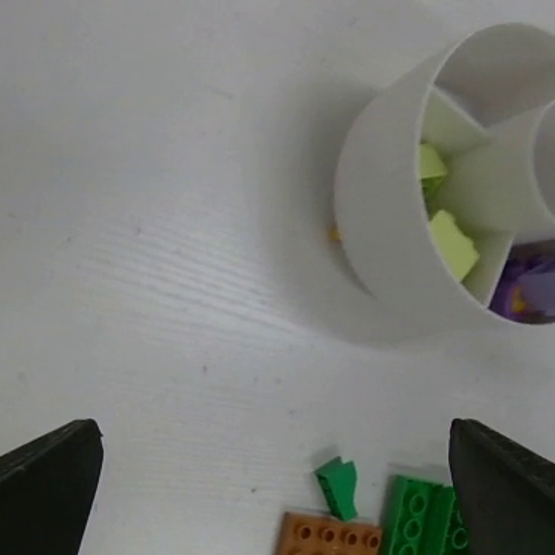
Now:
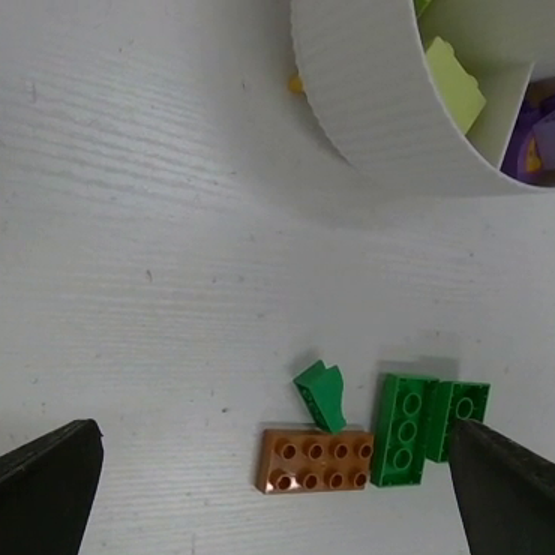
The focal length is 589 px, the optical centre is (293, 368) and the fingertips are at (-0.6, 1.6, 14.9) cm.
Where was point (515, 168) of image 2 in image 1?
[503, 308]
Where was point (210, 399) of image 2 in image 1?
[242, 479]
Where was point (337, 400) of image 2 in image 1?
[350, 492]
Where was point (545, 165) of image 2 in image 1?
[528, 308]
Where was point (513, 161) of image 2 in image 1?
[501, 302]
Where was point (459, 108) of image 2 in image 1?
[456, 258]
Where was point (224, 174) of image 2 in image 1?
[272, 297]
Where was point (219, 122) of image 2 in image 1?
[273, 258]
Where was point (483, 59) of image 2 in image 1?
[478, 227]
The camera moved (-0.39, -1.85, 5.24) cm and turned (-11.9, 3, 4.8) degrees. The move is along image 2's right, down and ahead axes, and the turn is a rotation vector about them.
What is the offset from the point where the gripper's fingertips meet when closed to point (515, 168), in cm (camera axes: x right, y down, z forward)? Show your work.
Same point in image 1: (503, 308)
Lens distortion: small
With the camera's turn undone = (503, 308) rotated by (11.9, -3, -4.8) degrees = (467, 165)
Parallax in x = 467 - 515 = -48 px
Pixels from centre = 467 - 293 = 174 px
Depth = (focal length * move right - pixels from centre * move ahead) / parallax = (589 * (-0.39) - 174 * 5.24) / (-48) = (-229.71 - 911.76) / (-48) = -1141.47 / (-48) = 23.8 cm
Right of the camera = (x - centre x) * depth / focal length = (515 - 293) * 23.8 / 589 = 9.0 cm
Down from the camera = (y - centre y) * depth / focal length = (168 - 368) * 23.8 / 589 = -8.1 cm
From the fingertips = (right, down, depth) - fingertips = (9.0, -8.1, 23.8) - (-0.6, 1.6, 14.9) = (9.6, -9.7, 8.9) cm
Would closing now pinch that exact spot? no
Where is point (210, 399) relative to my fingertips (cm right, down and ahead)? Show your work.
Same point in image 1: (242, 479)
Lens distortion: small
With the camera's turn undone = (242, 479) rotated by (11.9, -3, -4.8) degrees = (216, 361)
Parallax in y = 361 - 399 = -38 px
Pixels from centre = 361 - 368 = -7 px
Depth = (focal length * move down - pixels from centre * move ahead) / parallax = (589 * (-1.85) - (-7) * 5.24) / (-38) = (-1089.65 - (-36.68)) / (-38) = -1052.97 / (-38) = 27.7 cm
Right of the camera = (x - centre x) * depth / focal length = (210 - 293) * 27.7 / 589 = -3.9 cm
Down from the camera = (y - centre y) * depth / focal length = (399 - 368) * 27.7 / 589 = 1.5 cm
From the fingertips = (right, down, depth) - fingertips = (-3.9, 1.5, 27.7) - (-0.6, 1.6, 14.9) = (-3.3, -0.1, 12.8) cm
Would closing now pinch that exact spot? no
